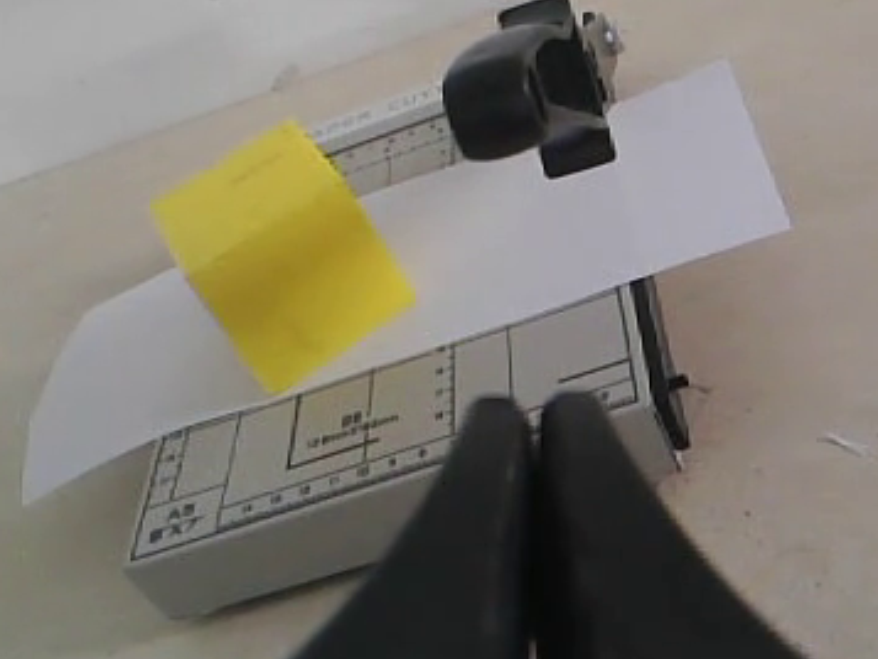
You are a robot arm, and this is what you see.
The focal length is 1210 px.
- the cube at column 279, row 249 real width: 6.0 cm
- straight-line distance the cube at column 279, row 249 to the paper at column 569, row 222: 10.4 cm
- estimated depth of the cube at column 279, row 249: 40.2 cm
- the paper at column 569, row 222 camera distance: 43.9 cm
